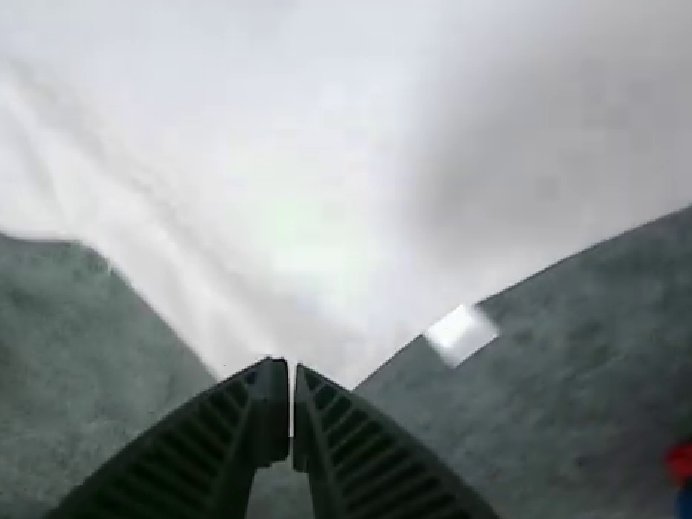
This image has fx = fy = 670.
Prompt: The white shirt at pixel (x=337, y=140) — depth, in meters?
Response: 0.173 meters

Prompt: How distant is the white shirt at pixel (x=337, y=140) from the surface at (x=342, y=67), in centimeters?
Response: 1.9 centimeters

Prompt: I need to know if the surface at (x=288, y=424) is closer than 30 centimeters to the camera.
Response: Yes

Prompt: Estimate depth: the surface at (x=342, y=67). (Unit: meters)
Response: 0.163 meters

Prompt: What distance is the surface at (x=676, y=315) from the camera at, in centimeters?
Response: 19.7 centimeters

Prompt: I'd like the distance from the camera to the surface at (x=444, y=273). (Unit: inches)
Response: 7.6 inches

